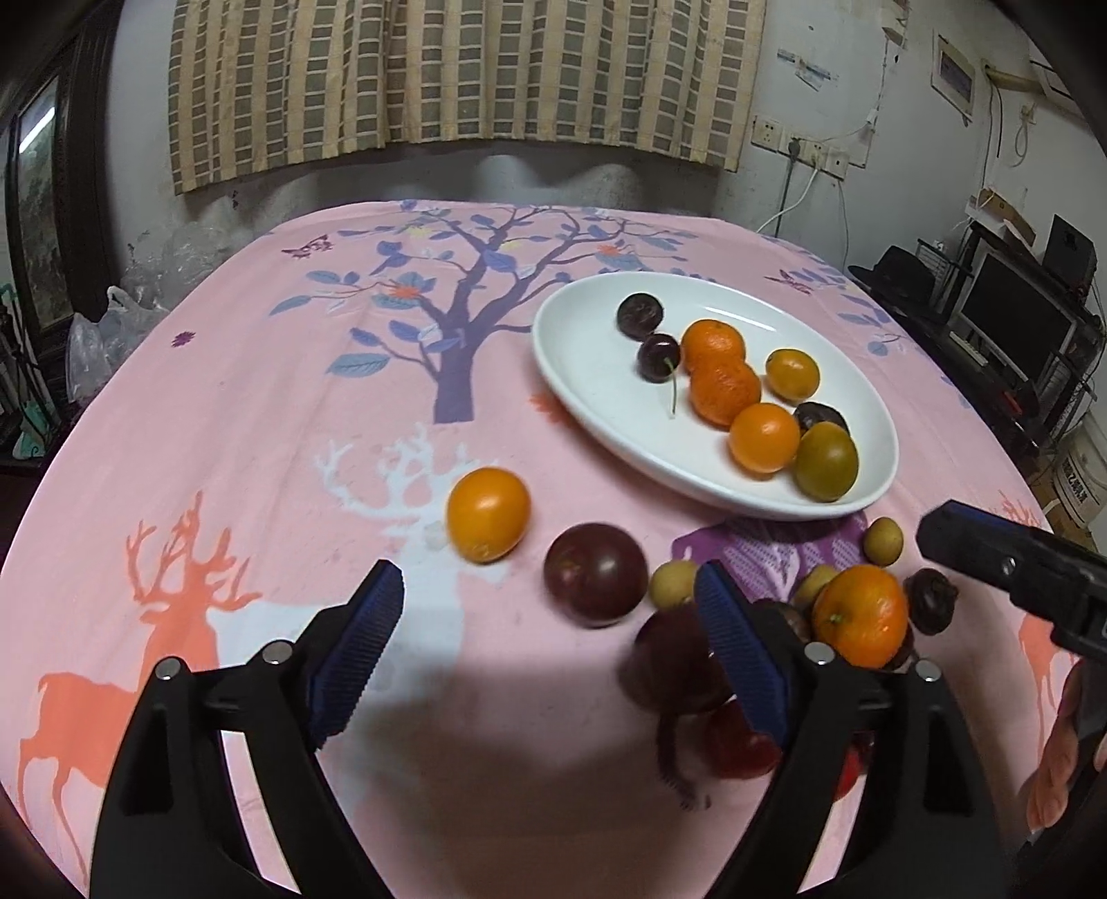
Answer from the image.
- Can you estimate how far the tangerine at pixel column 860, row 615 is from the dark plum at pixel column 594, row 574?
- 3.9 inches.
- Tell me the width of the dark plum in the real world.
- 1.5 inches.
- 3 inches wide hole, the orange tomato pass or not
(Y/N)
- Y.
- Of the white oval plate and the dark plum, which one is farther from the camera?
- The white oval plate.
